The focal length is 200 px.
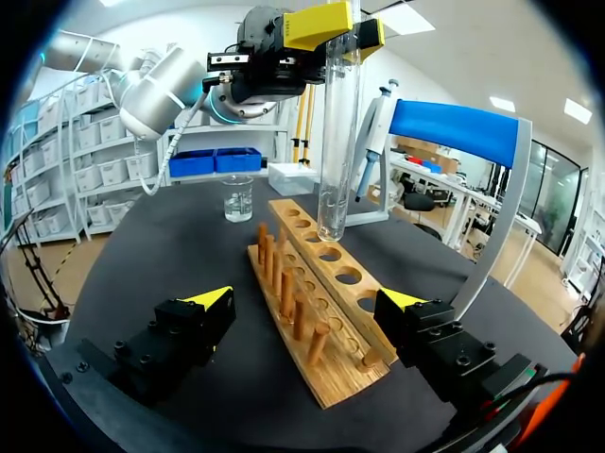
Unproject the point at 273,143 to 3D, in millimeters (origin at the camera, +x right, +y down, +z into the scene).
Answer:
(-389, -907, 2223)

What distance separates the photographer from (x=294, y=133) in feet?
5.866

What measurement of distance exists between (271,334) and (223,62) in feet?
0.830

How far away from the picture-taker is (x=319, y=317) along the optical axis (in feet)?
0.617

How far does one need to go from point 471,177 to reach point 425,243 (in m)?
5.853

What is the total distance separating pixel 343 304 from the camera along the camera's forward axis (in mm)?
126

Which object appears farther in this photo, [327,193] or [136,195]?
[136,195]

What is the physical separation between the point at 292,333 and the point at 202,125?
175.0 centimetres

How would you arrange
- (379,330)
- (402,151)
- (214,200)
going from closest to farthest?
(379,330), (214,200), (402,151)

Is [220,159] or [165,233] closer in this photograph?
[165,233]

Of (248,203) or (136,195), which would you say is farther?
(136,195)

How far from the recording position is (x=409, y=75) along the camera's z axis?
2546 millimetres

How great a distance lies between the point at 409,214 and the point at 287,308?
107.52 inches

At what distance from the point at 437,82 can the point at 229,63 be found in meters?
4.865

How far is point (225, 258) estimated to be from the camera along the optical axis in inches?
11.14

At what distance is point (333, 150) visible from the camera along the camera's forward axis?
12.3 cm

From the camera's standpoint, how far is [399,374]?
13.5cm

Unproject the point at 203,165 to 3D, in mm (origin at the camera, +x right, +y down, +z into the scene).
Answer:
(-878, -468, 1499)

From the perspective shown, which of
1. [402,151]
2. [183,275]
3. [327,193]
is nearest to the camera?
[327,193]

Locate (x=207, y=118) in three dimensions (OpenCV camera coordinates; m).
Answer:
(-0.842, -0.868, 1.385)

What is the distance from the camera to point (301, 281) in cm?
23.4

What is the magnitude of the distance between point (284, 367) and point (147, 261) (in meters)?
0.260

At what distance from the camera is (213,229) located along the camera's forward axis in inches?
13.80
